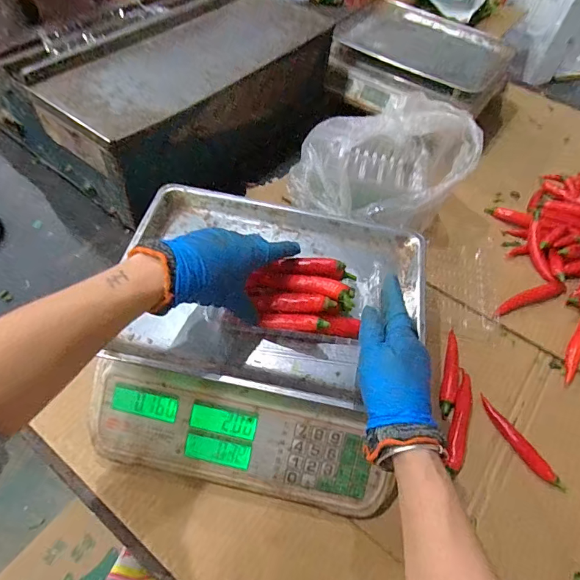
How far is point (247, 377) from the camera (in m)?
0.43
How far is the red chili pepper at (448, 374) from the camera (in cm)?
54.7
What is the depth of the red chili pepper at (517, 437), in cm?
50.5
